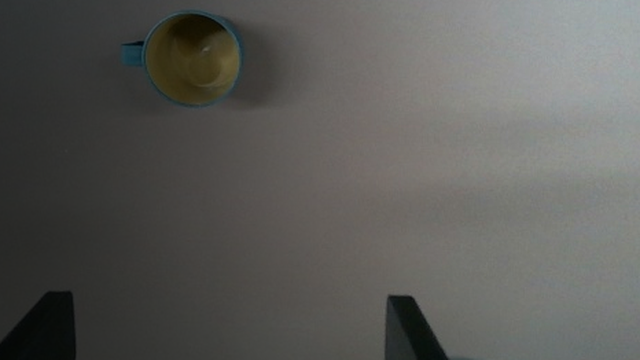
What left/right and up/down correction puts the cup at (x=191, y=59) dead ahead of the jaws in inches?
Left 2.6in and up 2.8in.
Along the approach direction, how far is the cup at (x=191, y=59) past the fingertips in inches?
15.3in.
